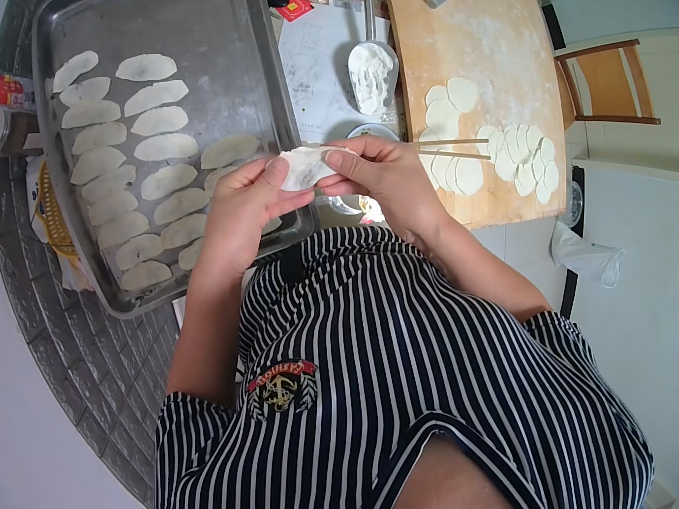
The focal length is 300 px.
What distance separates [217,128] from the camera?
1.434 ft

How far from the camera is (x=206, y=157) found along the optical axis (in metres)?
0.438

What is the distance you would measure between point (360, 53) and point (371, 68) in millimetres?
42

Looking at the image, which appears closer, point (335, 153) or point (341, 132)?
point (335, 153)

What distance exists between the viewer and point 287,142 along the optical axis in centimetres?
47.6

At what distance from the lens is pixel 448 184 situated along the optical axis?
22.84 inches

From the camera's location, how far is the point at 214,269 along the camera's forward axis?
27.5 centimetres

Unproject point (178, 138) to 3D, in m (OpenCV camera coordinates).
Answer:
(-0.255, -0.186, 0.408)

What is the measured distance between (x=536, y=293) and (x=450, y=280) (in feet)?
0.401

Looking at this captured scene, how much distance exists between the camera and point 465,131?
0.562 meters

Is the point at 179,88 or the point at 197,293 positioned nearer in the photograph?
the point at 197,293

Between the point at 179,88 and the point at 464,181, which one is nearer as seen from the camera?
the point at 179,88

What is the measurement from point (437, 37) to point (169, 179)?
0.582 metres

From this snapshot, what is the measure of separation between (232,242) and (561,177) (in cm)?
87.1

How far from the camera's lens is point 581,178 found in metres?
1.705

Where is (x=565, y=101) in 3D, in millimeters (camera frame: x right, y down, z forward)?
(1154, -767, 1054)

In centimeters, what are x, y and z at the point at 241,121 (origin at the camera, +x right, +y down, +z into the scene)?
(-16.2, -22.4, 45.3)

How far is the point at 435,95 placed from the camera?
521 millimetres

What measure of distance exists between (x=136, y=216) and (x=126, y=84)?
0.735 ft

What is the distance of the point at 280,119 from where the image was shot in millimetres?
462

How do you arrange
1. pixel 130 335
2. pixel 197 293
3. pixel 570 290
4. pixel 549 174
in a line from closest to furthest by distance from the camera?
pixel 197 293, pixel 549 174, pixel 130 335, pixel 570 290

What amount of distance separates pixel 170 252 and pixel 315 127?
342 mm

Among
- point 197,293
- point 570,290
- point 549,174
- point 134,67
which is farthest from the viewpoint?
point 570,290
